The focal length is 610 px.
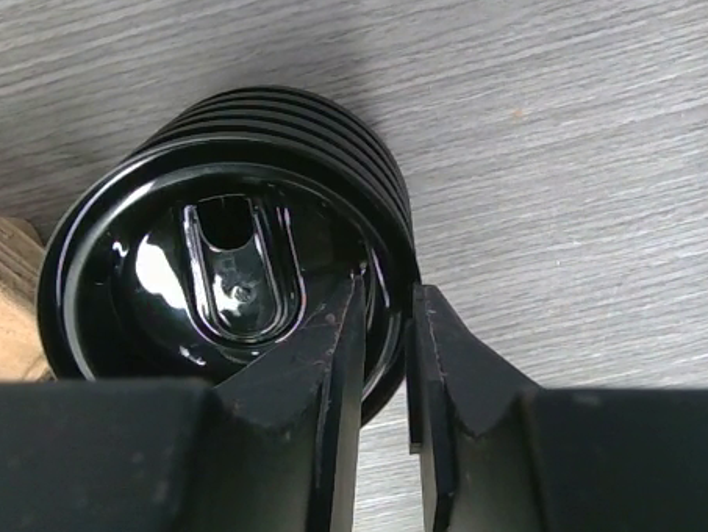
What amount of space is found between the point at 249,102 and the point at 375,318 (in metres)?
0.07

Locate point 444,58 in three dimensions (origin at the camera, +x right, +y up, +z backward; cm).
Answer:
(3.0, 6.9, -19.9)

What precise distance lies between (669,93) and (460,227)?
85 millimetres

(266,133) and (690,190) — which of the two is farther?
(690,190)

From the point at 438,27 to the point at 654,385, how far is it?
16.5cm

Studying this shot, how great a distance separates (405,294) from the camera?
5.67 inches

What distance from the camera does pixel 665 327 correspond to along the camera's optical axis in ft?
0.74

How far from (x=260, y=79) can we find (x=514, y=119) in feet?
0.29

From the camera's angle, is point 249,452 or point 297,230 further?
point 297,230

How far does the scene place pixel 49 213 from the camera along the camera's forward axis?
0.23 metres

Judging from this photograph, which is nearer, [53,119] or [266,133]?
[266,133]

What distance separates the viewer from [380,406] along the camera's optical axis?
154 millimetres

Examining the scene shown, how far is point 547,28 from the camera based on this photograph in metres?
0.19

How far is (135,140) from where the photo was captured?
21.9 cm

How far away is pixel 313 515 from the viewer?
0.07 m

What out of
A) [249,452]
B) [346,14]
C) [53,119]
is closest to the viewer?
[249,452]

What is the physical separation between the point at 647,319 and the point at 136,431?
0.23 metres

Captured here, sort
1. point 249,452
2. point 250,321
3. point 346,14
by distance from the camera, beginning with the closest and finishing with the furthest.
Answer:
1. point 249,452
2. point 250,321
3. point 346,14

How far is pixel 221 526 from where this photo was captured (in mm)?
43

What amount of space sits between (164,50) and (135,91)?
1.8 centimetres

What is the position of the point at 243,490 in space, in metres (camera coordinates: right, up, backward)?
(-0.008, -0.017, -0.048)

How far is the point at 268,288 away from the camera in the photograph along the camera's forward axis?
0.500 ft

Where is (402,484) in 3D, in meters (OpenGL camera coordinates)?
(0.020, -0.090, -0.260)
